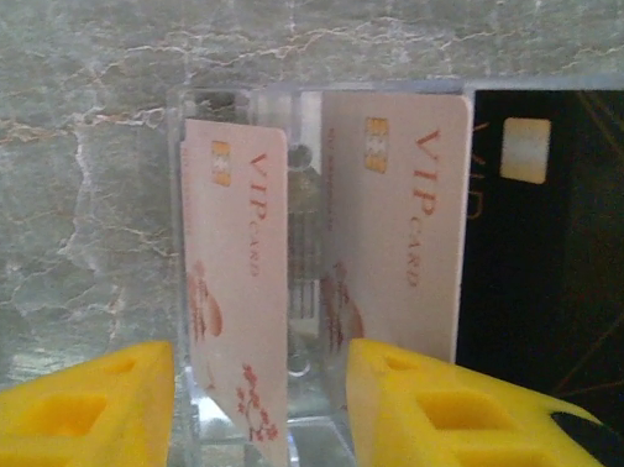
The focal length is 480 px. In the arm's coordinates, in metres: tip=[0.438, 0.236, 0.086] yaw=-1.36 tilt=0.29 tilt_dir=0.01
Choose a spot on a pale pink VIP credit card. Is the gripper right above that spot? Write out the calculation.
Pale pink VIP credit card: at (235, 283)
Where the gripper would land: (254, 314)
Gap right in the image: about -0.004 m
Gap up in the image: about 0.003 m
Image right, in the arm's axes = (cos(yaw), sin(yaw)) = (cos(-1.36), sin(-1.36)) = (0.209, -0.978)
Image up, in the arm's axes = (-sin(yaw), cos(yaw)) = (0.978, 0.209)
Move = gap right * image right + gap up * image up = -0.004 * (0.209, -0.978) + 0.003 * (0.978, 0.209) = (0.002, 0.005) m
New position = tip + move = (0.438, 0.236) + (0.002, 0.005) = (0.440, 0.241) m
Distance to move = sqrt(0.002^2 + 0.005^2) = 0.005 m
Lined up (within 0.02 m)? 0.005 < 0.02, so yes
